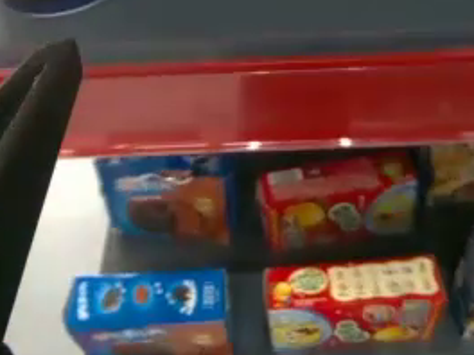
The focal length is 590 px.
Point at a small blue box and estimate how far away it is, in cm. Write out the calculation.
Location: (144, 318)
Edges: (65, 323), (226, 315)
Size in the image = sqrt((226 - 65)**2 + (323 - 315)**2) = 161 px
Physical size ~ 13.0 cm
Distance from the camera = focal length * physical size / size in the image = 590 * 13.0 / 161 = 47.6 cm
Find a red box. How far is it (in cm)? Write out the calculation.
Location: (352, 303)
Edges: (269, 311), (446, 295)
Size in the image = sqrt((446 - 269)**2 + (311 - 295)**2) = 178 px
Physical size ~ 14.4 cm
Distance from the camera = focal length * physical size / size in the image = 590 * 14.4 / 178 = 47.7 cm
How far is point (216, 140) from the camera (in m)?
0.242
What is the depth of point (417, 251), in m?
0.562
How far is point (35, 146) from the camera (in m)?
0.104
